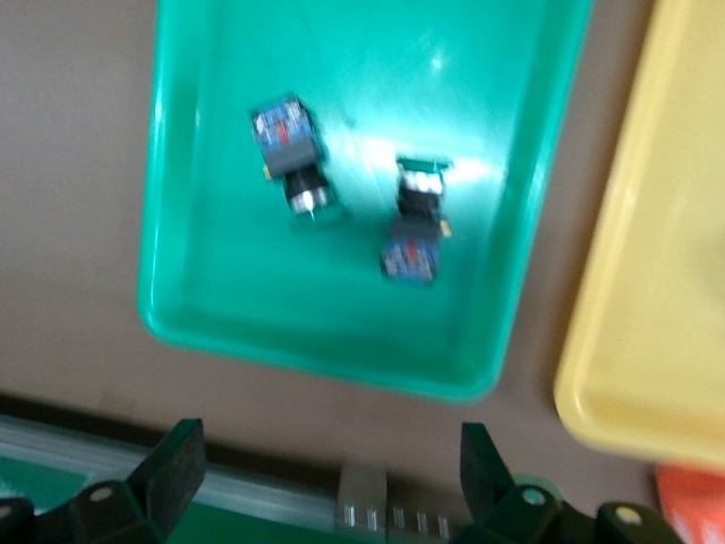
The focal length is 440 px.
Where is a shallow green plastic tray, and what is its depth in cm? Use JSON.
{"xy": [461, 79], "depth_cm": 27.9}
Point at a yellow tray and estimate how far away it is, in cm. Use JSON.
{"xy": [640, 380], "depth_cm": 30.4}
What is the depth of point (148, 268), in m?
0.299
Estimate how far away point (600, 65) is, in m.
0.270
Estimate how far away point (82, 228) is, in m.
0.323
